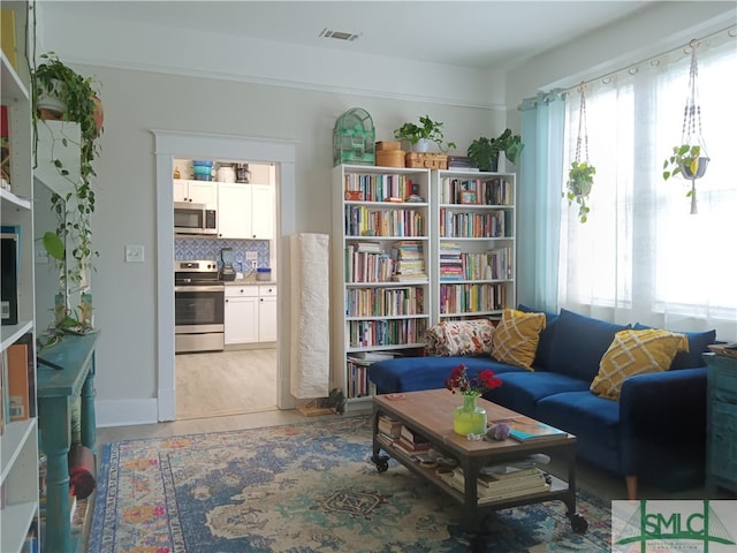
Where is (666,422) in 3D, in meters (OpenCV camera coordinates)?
(1.51, 0.74, 3.00)

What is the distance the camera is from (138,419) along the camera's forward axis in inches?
173

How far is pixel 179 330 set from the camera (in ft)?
24.1

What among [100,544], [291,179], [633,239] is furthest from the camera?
[291,179]

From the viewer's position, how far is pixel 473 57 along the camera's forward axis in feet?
16.5

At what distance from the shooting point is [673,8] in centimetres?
372

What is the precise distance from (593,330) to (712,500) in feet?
4.25

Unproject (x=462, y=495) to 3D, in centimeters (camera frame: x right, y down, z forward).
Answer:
(40, 94, 254)

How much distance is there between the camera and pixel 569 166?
469 cm

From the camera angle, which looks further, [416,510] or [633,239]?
[633,239]

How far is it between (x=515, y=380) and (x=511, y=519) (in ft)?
3.83

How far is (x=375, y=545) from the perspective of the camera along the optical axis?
2527mm

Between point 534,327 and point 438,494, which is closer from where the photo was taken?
point 438,494

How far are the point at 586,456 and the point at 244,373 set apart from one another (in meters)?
3.94

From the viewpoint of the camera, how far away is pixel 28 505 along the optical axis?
5.90ft

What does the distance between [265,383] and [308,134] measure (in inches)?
96.9

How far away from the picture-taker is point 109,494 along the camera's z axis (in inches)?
121

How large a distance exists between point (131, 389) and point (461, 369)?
2.76 meters

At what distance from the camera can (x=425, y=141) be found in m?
4.94

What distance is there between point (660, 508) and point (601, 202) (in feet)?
7.41

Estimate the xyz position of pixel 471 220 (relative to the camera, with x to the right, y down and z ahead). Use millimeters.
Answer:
(901, -488, 5176)

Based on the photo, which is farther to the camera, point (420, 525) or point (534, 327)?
point (534, 327)

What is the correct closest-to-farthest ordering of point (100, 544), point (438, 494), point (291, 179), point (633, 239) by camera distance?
point (100, 544), point (438, 494), point (633, 239), point (291, 179)
